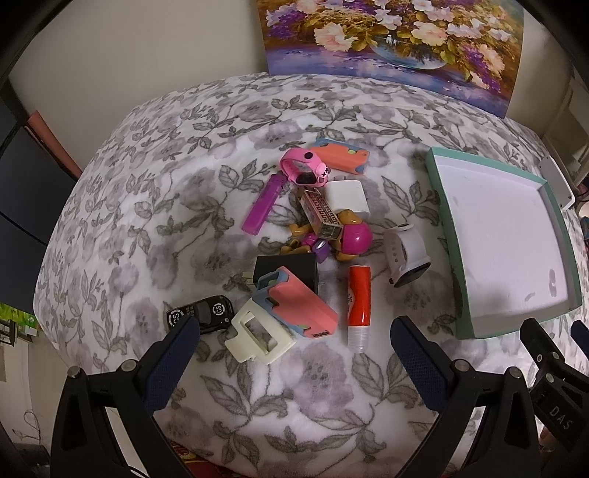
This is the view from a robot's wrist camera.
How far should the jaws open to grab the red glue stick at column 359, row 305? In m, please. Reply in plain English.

I'd say 0.019 metres.

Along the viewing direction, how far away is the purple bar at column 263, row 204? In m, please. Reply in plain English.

0.243 metres.

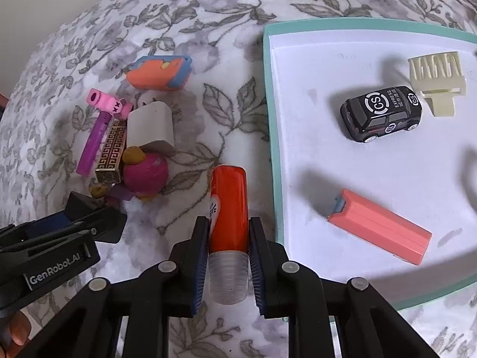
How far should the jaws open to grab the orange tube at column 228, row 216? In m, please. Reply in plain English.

I'd say 0.018 metres.

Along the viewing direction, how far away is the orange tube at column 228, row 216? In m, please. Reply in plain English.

0.104 metres.

